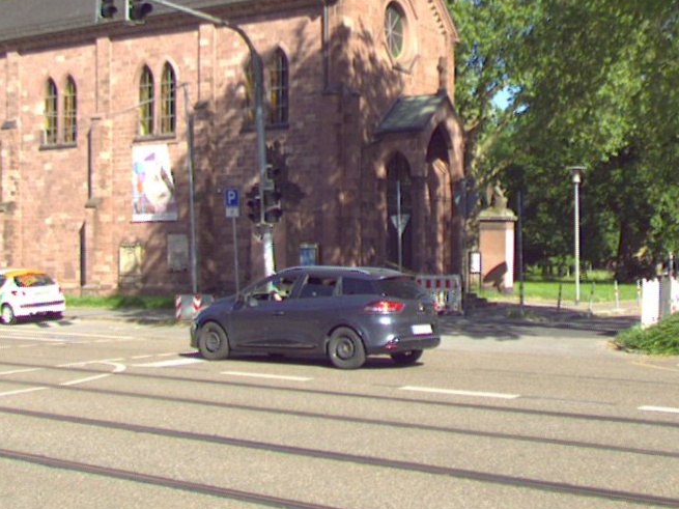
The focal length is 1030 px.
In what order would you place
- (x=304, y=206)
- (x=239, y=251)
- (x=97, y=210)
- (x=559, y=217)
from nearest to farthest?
(x=304, y=206) < (x=239, y=251) < (x=97, y=210) < (x=559, y=217)

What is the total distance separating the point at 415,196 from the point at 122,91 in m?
11.0

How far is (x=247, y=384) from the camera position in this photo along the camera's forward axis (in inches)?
570

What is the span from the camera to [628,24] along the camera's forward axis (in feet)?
76.4

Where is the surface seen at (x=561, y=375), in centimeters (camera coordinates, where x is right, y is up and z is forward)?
(342, -181, 1594)

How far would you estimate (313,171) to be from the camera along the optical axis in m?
31.8

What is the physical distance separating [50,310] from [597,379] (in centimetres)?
1759

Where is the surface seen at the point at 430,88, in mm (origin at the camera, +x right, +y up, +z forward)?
(3296, 5790, 36990)

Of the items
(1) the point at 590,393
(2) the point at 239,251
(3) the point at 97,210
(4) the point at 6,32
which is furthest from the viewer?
(4) the point at 6,32

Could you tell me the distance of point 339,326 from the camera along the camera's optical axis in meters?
14.6

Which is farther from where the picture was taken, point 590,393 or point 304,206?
point 304,206

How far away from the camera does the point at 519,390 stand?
1364cm

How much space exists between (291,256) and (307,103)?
5463mm

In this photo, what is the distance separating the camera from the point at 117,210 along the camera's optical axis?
36.0 metres

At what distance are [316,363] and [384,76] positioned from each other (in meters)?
20.2

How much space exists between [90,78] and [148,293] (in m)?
7.88

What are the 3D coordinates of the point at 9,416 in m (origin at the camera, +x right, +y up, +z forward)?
(-3.57, -1.71, 11.29)

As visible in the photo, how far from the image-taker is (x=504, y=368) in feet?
56.7

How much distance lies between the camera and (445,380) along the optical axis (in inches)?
592

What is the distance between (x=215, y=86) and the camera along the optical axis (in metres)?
33.8

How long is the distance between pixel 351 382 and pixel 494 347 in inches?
237

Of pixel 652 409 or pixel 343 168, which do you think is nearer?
pixel 652 409

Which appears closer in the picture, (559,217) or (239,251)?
(239,251)
